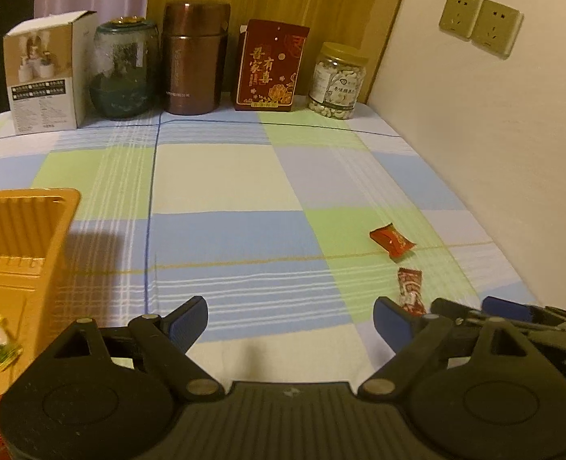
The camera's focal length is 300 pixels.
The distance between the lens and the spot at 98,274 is 24 cm.
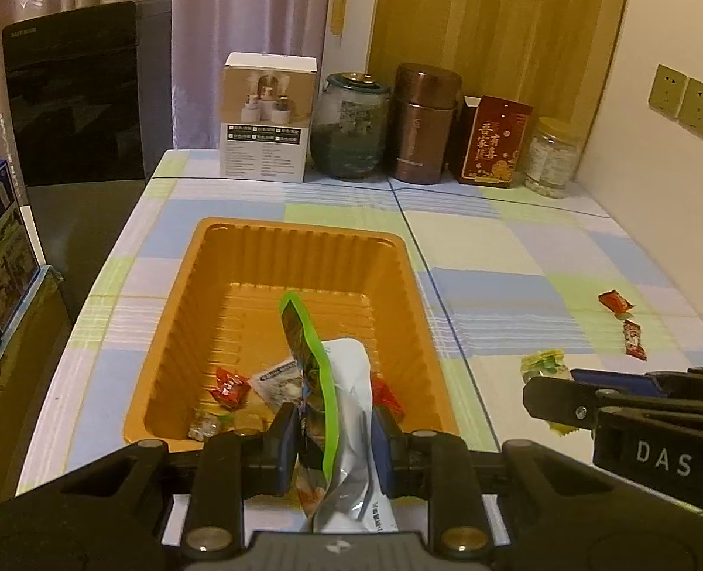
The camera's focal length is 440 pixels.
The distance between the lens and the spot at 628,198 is 73 cm.
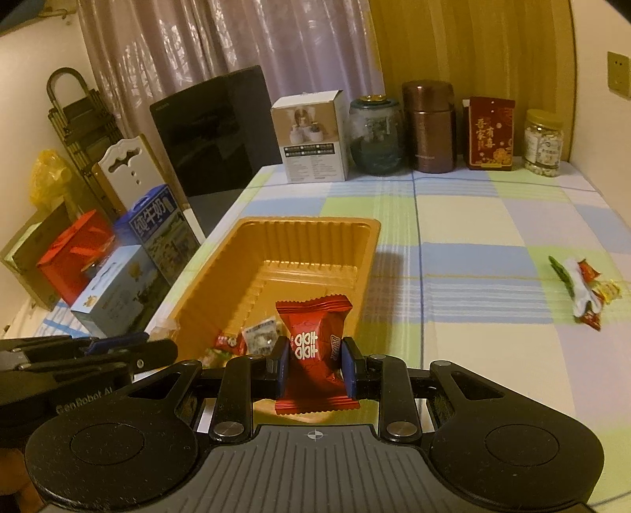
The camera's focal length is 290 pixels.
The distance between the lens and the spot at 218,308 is 37 cm.
